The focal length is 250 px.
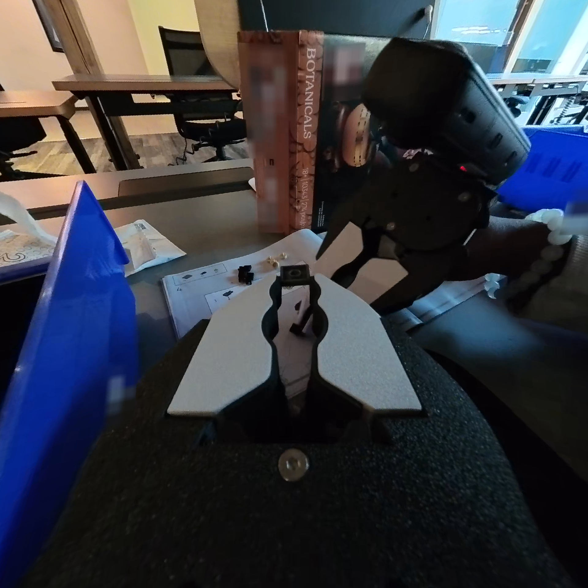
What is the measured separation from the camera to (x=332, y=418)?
7.3 centimetres

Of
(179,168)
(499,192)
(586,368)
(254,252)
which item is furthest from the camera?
(179,168)

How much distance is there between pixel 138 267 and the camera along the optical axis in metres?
0.257

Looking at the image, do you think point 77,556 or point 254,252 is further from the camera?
point 254,252

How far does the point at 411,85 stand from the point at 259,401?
121mm

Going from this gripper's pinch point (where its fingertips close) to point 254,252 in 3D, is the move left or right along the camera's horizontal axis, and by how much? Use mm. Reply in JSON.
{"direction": "left", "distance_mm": 49}

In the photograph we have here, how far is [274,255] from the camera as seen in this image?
0.292m

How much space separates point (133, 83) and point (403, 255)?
5.525 ft

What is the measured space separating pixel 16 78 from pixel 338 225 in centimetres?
554.7

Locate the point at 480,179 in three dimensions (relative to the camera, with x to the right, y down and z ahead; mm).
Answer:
(109, -66, 144)

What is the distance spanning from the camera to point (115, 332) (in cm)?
14.3

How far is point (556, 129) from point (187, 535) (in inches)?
25.54

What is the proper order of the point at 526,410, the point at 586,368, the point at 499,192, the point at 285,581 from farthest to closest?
the point at 499,192 > the point at 586,368 > the point at 526,410 > the point at 285,581

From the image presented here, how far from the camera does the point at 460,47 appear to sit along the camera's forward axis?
86mm

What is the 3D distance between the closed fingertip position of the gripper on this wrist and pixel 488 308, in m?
0.213

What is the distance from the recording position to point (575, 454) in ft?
0.491

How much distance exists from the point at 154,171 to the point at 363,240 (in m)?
0.517

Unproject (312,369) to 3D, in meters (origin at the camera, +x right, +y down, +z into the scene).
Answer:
(0.006, 0.023, 0.075)

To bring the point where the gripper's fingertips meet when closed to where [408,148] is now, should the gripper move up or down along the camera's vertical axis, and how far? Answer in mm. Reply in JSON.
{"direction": "up", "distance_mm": 60}

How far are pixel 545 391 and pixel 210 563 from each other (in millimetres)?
242

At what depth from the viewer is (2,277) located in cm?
14.1

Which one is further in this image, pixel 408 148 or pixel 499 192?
pixel 499 192

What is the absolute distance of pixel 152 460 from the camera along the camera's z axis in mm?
54

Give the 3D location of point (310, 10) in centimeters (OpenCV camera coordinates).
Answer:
(1.9, -33.2, 28.9)

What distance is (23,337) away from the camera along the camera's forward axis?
0.159 metres

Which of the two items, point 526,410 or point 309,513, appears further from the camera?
point 526,410

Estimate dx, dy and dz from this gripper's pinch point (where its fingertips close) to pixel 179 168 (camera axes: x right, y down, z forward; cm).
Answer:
(-24.4, -25.9, 38.4)
